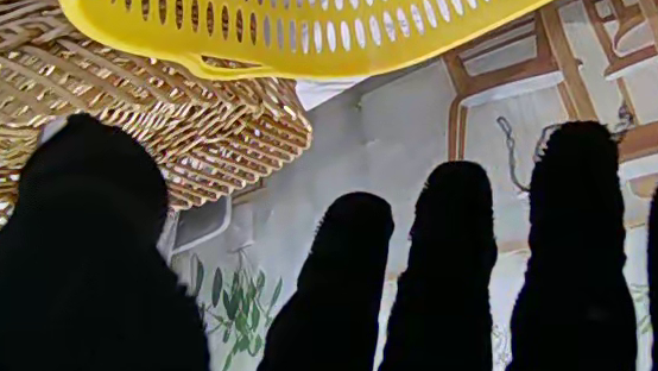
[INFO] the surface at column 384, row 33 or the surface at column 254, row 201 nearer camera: the surface at column 384, row 33
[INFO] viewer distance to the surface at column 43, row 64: 27.2cm
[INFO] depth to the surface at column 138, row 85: 27.6cm
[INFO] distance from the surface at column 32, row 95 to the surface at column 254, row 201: 73.3cm
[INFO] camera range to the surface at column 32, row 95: 26.8cm
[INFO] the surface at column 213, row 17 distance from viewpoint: 24.5cm
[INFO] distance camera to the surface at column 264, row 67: 26.6cm
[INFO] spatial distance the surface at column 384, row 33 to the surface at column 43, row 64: 13.9cm
